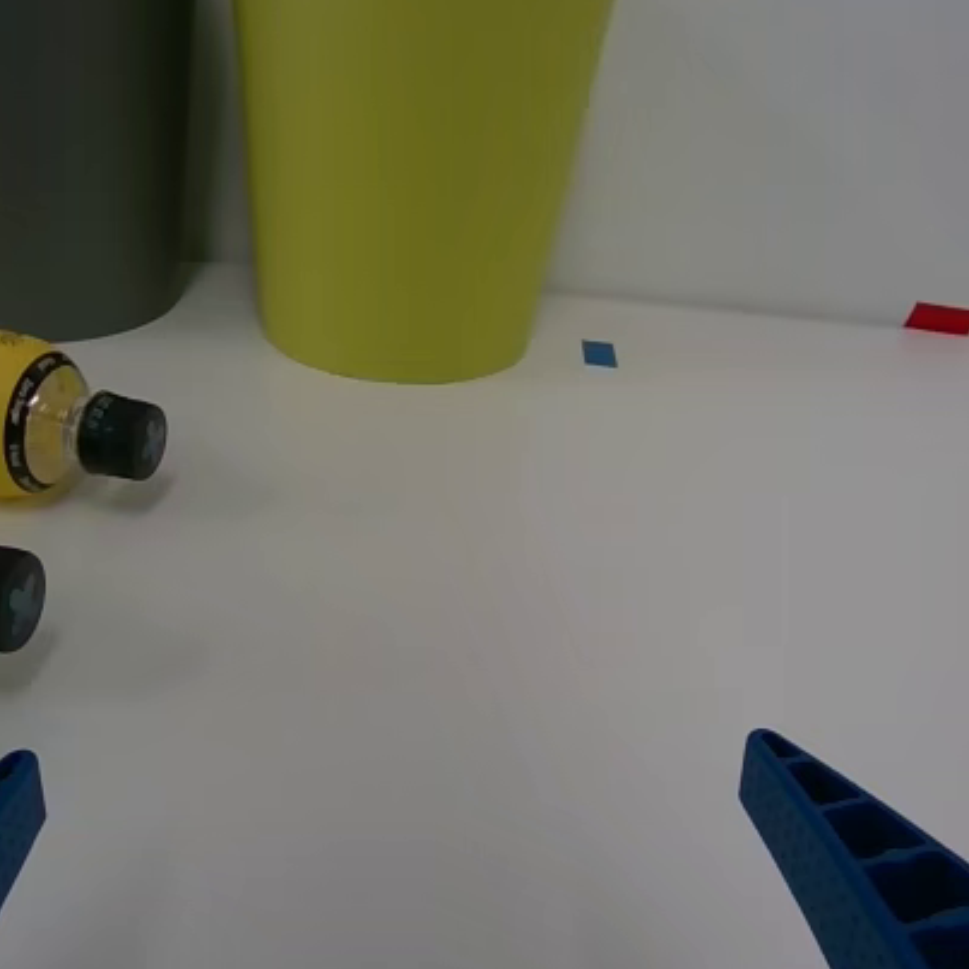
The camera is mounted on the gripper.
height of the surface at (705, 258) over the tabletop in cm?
3.3 cm
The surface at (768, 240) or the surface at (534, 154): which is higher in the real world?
the surface at (534, 154)
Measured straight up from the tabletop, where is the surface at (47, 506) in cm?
0.0 cm
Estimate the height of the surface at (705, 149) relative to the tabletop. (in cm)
10.3 cm
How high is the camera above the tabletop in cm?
20.6 cm
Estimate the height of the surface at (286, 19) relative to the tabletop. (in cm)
17.0 cm
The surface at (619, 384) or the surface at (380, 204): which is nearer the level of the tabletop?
the surface at (619, 384)
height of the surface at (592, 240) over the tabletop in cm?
3.8 cm
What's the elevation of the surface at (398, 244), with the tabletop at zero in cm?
7.5 cm
